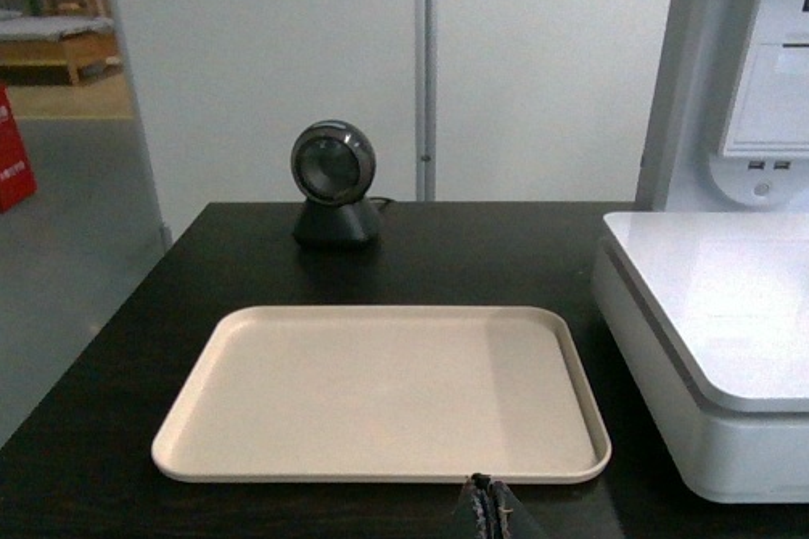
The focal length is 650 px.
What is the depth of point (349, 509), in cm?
39.4
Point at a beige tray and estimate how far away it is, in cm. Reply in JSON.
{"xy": [319, 391], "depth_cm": 49.5}
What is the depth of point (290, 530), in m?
0.38
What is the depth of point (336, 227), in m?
0.71
